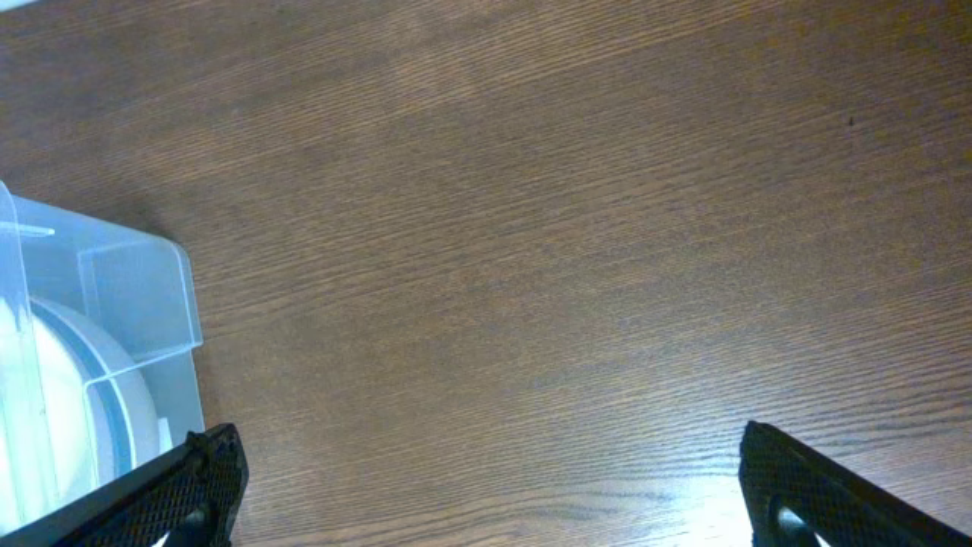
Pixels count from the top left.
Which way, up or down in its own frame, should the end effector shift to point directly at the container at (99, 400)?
Down.
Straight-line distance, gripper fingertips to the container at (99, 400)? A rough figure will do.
Roughly 10 in.
